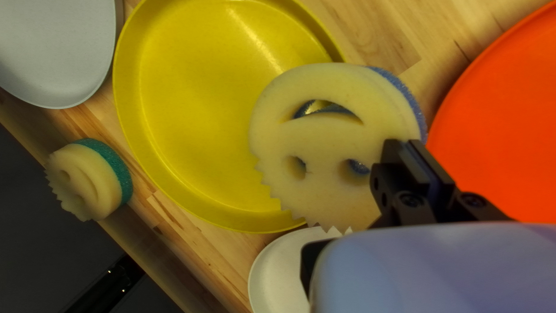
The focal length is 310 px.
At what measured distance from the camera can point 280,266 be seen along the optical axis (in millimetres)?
376

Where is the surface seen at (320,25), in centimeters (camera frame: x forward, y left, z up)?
(22.7, -3.2, 10.1)

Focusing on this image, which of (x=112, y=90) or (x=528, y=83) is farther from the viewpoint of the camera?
(x=112, y=90)

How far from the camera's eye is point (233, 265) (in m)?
0.41

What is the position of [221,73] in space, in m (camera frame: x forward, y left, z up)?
(0.292, 0.053, 0.084)

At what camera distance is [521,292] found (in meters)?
0.06

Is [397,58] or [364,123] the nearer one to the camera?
[364,123]

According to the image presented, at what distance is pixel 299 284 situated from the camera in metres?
0.38

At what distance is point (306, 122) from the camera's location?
0.16 m

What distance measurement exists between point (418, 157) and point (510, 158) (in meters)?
0.17

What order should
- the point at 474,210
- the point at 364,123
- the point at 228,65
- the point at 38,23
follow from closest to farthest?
the point at 474,210, the point at 364,123, the point at 228,65, the point at 38,23

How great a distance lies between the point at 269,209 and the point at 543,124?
0.812ft

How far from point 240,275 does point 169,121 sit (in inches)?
8.63

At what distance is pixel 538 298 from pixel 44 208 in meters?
0.60

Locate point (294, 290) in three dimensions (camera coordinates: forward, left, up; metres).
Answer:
(0.386, -0.021, -0.160)

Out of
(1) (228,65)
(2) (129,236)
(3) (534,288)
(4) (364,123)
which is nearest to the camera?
(3) (534,288)

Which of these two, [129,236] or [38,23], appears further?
[129,236]

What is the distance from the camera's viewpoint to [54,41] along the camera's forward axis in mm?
339

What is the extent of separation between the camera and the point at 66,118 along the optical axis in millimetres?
389

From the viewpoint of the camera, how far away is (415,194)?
0.12 m

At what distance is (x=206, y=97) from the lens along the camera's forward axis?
309 millimetres

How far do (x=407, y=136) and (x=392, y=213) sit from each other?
51 mm

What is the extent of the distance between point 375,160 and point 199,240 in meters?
0.31
